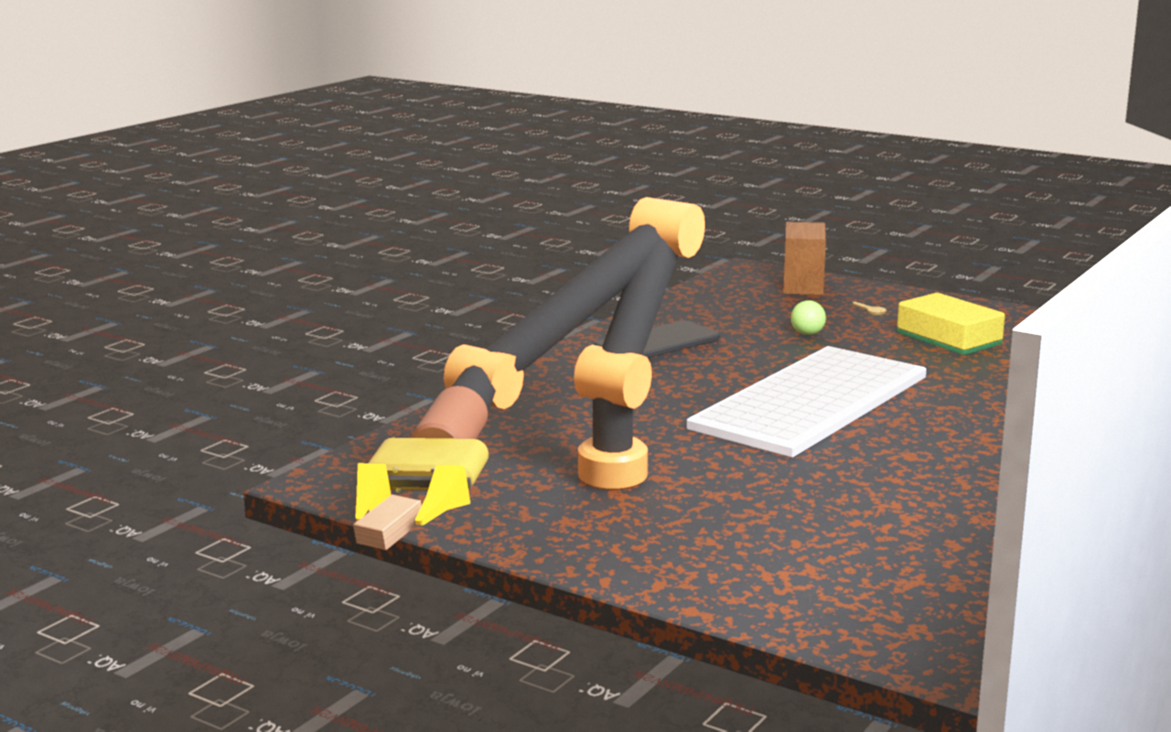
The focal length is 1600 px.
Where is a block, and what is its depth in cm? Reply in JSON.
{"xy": [387, 522], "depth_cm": 127.6}
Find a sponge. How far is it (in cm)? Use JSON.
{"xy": [950, 323], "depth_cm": 194.2}
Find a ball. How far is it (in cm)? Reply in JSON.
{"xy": [808, 317], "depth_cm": 198.7}
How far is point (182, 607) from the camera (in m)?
2.748
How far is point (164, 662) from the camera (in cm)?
257.0
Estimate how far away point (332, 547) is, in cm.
296.5
